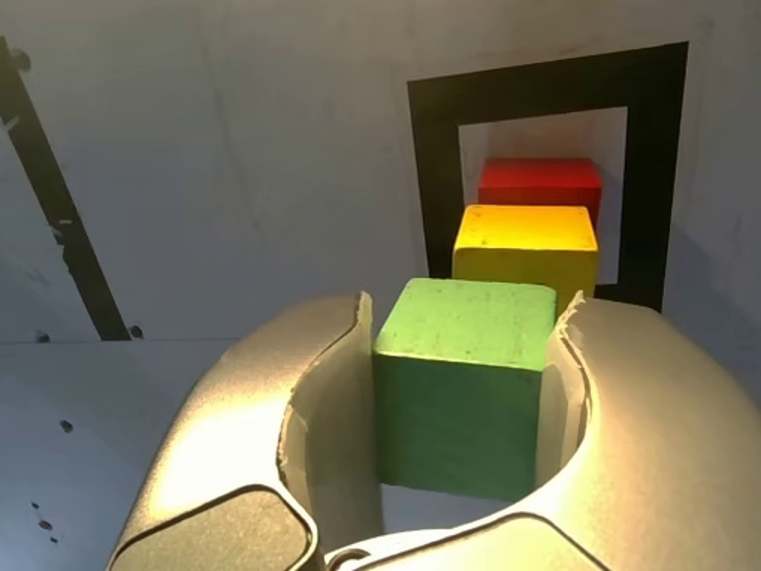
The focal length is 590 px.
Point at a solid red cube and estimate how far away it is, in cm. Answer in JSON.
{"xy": [518, 183], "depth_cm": 19.5}
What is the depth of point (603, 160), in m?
0.220
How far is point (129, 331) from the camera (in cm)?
31.8
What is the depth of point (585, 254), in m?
0.148
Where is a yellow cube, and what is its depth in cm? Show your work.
Pixel: (512, 244)
Edge pixels: (453, 258), (597, 261)
Size in the image = √((597 - 453)² + (261 - 258)²) = 144 px
True size ≈ 3.7 cm
Depth = focal length × true size / size in the image = 590 × 3.7 / 144 = 15.2 cm
